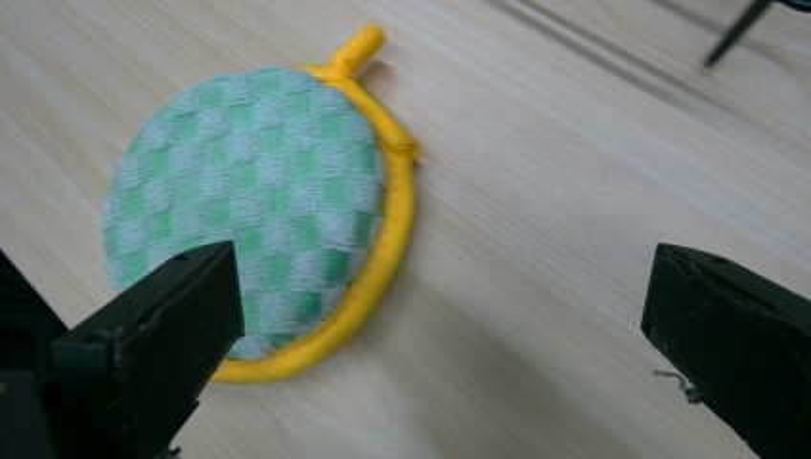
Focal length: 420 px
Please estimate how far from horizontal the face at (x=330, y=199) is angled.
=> 3°
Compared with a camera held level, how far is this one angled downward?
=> 73°
